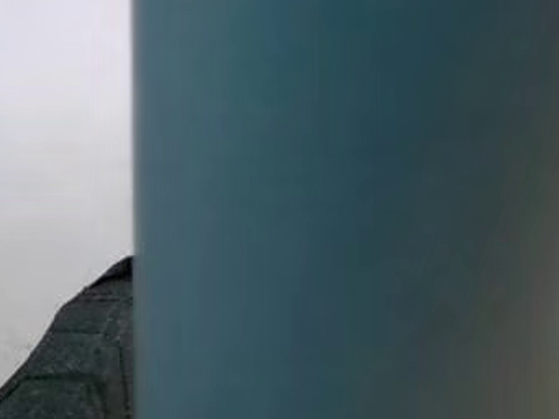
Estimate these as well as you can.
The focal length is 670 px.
**Find the depth of the surface at column 66, row 372. [mm]**
67

**Can you tell how far the surface at column 4, row 408 is from the camera in mm?**
64

**What's the depth to the surface at column 168, row 418 in mm?**
65

**For this image, determine the depth of the surface at column 82, row 357. [mm]**
68

**Let me know the depth of the surface at column 145, row 370. [mm]**
67

